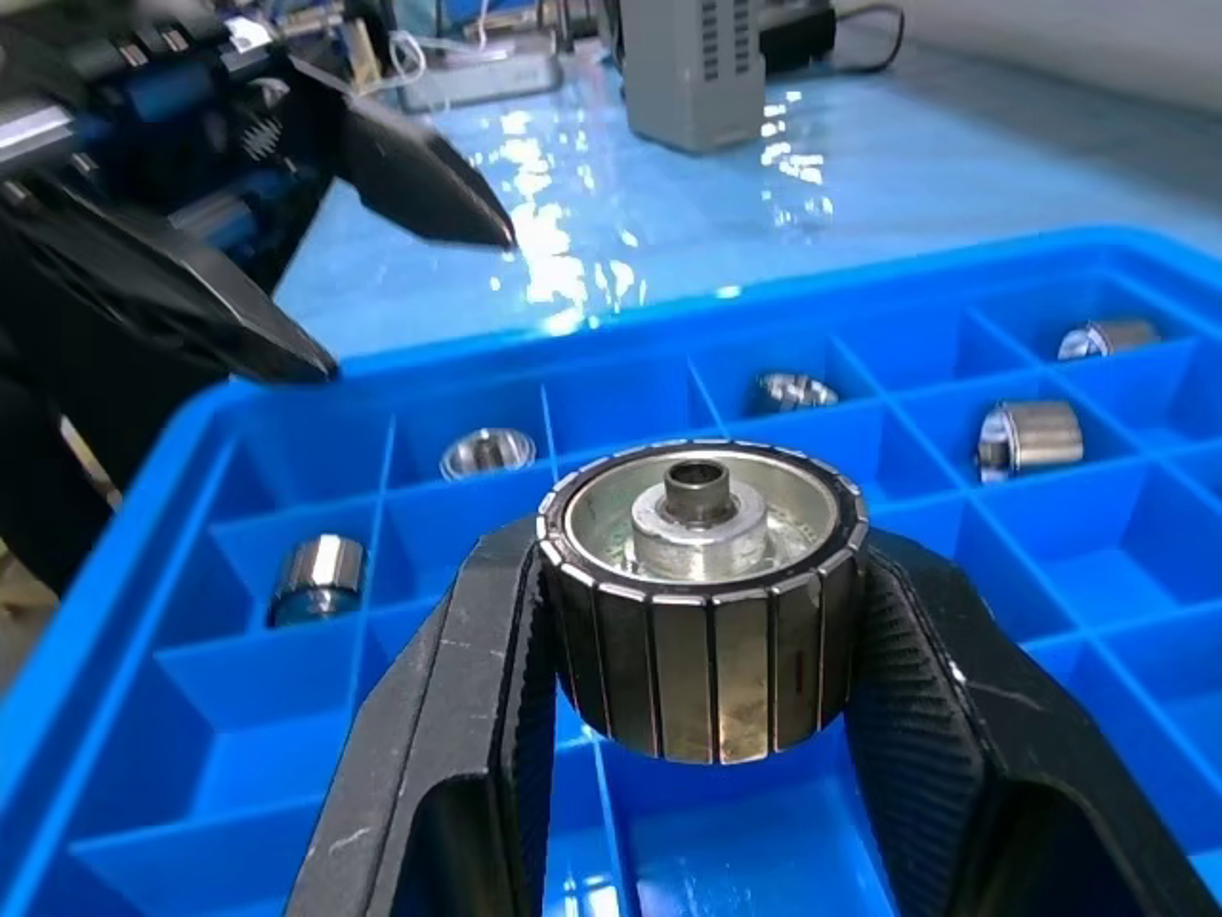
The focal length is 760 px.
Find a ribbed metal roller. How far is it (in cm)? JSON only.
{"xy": [701, 572], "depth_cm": 7.7}
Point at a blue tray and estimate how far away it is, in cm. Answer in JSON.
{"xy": [172, 730], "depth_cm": 18.6}
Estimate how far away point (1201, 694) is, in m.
0.175
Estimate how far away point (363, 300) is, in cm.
46.8
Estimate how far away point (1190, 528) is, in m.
0.192
